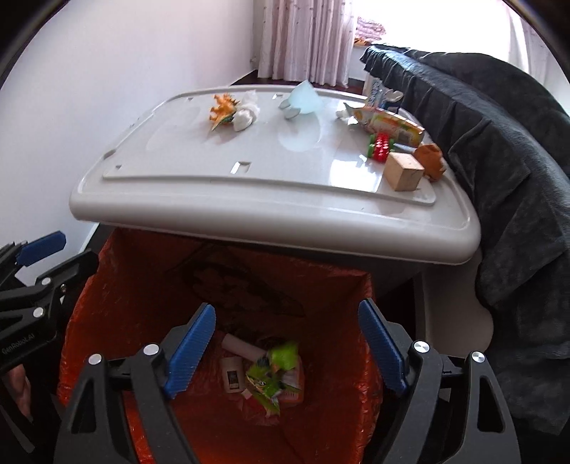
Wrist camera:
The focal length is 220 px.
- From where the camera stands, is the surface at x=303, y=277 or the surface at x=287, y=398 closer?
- the surface at x=303, y=277
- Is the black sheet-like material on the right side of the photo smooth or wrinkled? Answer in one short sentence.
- The black material is wrinkled.
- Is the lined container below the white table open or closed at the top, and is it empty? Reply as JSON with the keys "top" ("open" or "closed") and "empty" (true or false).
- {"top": "open", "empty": false}
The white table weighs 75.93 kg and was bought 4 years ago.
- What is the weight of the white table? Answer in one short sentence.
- The white table weighs 75.93 kg.
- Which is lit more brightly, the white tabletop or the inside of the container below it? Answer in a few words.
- The white tabletop
